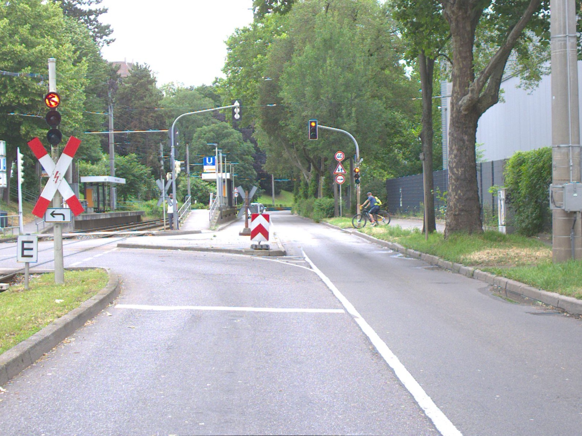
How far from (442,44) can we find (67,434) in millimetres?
29160

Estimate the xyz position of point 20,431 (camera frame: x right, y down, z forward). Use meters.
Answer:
(-1.70, 1.33, 7.82)

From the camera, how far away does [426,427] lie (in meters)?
8.26

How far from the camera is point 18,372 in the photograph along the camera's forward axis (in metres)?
9.68

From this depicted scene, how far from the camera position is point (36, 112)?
7038 centimetres

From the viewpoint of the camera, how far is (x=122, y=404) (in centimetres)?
888

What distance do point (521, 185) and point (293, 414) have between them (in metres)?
33.3

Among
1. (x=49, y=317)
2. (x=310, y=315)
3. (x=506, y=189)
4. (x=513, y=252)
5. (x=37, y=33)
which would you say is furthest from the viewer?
(x=37, y=33)

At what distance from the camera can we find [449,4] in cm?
3525

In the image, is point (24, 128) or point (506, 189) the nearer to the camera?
point (506, 189)

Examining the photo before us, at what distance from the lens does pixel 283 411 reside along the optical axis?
882 centimetres

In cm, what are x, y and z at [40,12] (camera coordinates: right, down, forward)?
(-1441, -1172, 7133)

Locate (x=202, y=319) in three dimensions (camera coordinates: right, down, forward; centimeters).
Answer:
(-105, 120, 1474)

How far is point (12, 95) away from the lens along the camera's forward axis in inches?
2743

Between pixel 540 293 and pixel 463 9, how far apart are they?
1264 cm

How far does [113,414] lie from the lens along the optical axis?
855 cm

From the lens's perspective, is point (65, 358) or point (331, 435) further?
point (65, 358)

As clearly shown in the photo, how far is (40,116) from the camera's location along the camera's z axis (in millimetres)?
70576

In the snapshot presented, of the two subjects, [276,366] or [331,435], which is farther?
[276,366]

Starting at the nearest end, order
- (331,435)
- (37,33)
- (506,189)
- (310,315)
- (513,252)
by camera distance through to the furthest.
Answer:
(331,435)
(310,315)
(513,252)
(506,189)
(37,33)

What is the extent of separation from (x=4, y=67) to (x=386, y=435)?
6463 centimetres

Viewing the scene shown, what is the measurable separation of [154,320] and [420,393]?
5.86 meters

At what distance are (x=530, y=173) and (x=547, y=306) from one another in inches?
910
